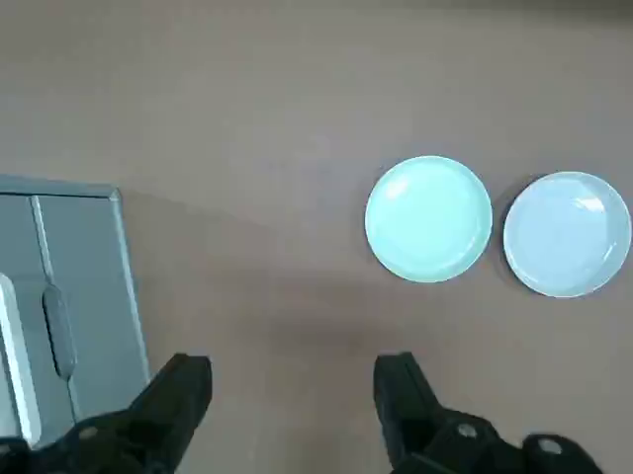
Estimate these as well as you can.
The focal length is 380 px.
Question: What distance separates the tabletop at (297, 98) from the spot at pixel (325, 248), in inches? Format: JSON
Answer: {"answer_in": 8.9}

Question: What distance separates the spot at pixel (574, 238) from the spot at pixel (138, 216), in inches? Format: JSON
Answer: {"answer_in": 25.9}

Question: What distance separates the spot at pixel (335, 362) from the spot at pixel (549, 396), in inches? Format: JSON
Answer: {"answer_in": 13.3}

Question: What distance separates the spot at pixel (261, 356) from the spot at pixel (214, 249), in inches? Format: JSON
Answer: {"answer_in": 7.2}

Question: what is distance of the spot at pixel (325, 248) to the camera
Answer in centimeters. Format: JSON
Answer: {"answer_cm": 57.9}

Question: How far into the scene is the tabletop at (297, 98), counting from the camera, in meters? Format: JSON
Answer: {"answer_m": 0.563}

